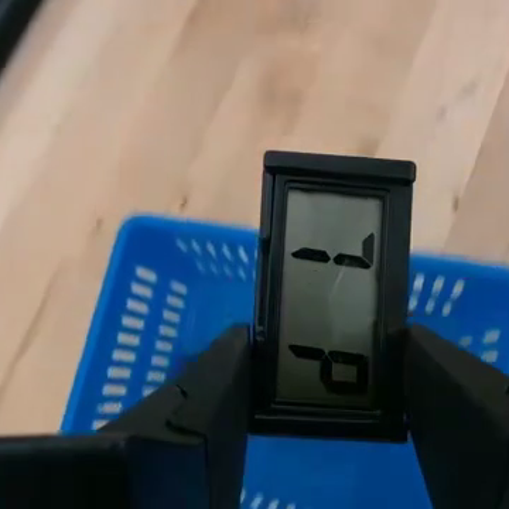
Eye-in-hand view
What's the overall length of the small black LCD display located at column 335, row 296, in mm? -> 61 mm
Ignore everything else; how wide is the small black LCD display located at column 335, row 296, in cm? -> 3.4 cm
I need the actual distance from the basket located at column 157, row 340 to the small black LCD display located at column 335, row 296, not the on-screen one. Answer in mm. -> 136 mm
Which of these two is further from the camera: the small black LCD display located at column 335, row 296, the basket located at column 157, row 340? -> The basket
